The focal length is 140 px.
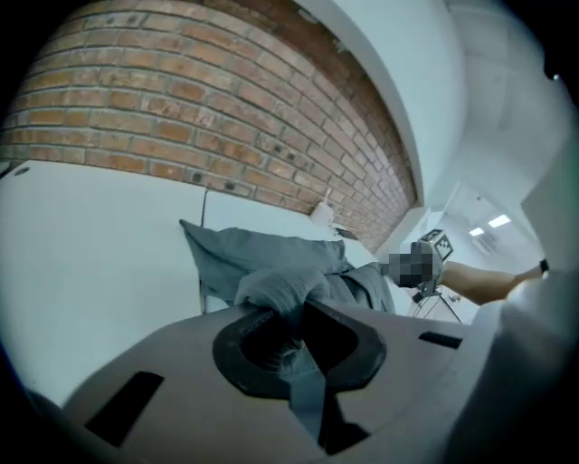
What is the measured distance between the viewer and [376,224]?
119.8 cm

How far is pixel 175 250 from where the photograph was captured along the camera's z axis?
0.191 metres

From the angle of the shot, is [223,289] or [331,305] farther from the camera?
[223,289]

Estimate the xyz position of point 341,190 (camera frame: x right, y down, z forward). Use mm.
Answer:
(260, -211, 691)

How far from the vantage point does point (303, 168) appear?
513mm

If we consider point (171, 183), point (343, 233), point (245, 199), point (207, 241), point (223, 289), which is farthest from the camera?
point (343, 233)

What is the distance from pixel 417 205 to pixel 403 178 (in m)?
0.878

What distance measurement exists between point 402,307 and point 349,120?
78.3 cm

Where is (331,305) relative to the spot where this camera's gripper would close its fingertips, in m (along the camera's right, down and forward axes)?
(0.021, 0.003, -0.018)

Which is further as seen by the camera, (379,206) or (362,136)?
(379,206)

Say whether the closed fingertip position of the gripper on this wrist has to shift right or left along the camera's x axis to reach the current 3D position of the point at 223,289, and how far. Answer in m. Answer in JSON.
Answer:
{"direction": "left", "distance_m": 0.116}

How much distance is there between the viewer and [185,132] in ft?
0.878

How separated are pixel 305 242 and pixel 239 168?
1.051 ft

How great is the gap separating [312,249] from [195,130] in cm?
47.7

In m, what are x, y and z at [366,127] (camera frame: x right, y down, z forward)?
(0.346, -0.481, 0.501)

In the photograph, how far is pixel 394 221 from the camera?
1.438 meters

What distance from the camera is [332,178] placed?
613mm

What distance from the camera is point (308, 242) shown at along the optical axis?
399mm

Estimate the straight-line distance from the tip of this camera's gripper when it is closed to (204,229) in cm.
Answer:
24.1

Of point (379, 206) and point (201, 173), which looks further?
point (379, 206)

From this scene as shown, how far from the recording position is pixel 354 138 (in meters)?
0.516

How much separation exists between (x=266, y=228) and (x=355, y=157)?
0.554 m

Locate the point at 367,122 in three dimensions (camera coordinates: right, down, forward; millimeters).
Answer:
(346, -497, 486)

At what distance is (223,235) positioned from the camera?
264 millimetres

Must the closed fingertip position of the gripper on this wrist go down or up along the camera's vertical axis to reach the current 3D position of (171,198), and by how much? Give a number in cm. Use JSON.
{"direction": "up", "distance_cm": 13.2}

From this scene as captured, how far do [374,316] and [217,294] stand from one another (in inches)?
7.98

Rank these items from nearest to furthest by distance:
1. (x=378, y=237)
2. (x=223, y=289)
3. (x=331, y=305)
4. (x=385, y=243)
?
(x=331, y=305) < (x=223, y=289) < (x=378, y=237) < (x=385, y=243)
